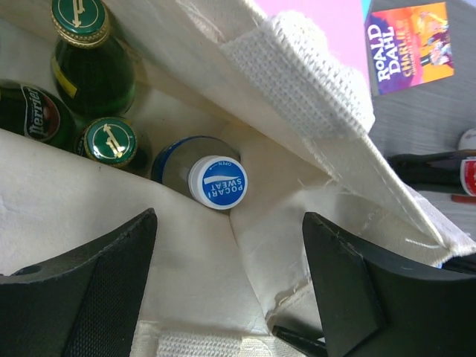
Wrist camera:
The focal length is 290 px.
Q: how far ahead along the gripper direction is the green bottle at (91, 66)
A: 10 centimetres.
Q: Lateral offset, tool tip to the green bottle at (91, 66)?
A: Left by 10 centimetres.
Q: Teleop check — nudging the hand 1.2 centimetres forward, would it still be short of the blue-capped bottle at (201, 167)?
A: Yes.
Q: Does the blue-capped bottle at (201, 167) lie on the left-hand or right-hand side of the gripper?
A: Left.
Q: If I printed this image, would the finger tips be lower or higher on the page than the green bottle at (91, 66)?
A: Lower.
